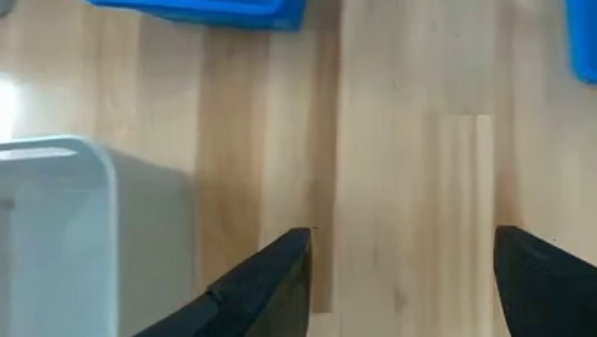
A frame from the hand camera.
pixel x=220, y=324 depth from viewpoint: 65 mm
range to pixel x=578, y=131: 238 mm
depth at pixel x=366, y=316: 264 mm
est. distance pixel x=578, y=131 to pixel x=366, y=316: 151 mm
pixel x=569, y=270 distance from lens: 76 mm
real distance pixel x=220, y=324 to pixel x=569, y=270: 56 mm
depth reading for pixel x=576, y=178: 237 mm
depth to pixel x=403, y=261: 260 mm
